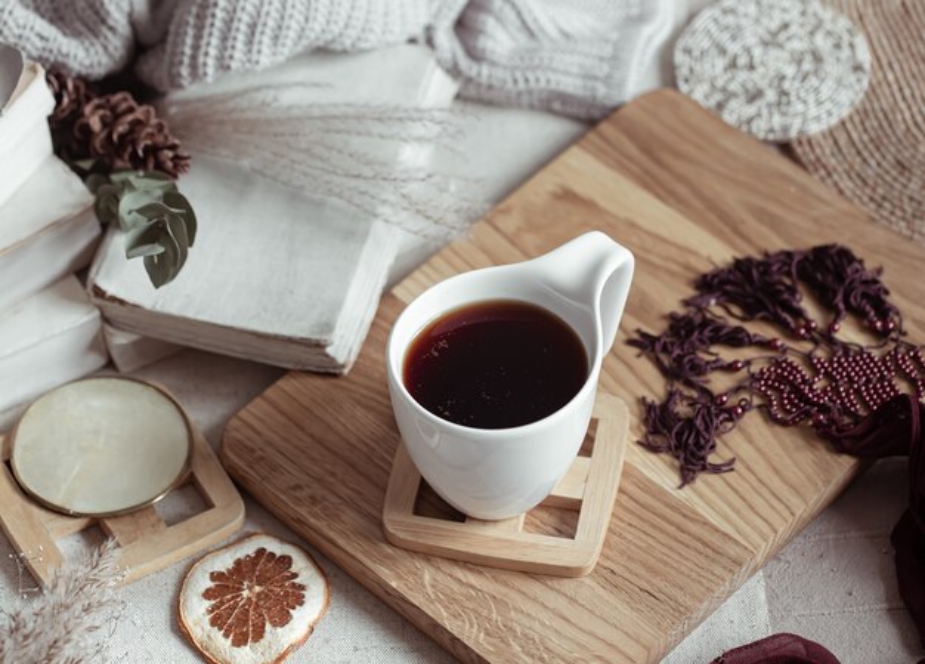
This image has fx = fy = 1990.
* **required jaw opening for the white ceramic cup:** 9.0 centimeters
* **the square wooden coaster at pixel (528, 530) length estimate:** 10.0 centimeters
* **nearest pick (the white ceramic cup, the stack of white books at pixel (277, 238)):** The white ceramic cup
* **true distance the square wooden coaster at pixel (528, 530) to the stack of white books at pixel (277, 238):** 19.2 centimeters
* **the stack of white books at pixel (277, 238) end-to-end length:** 19.7 centimeters
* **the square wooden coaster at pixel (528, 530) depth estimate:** 86.5 centimeters
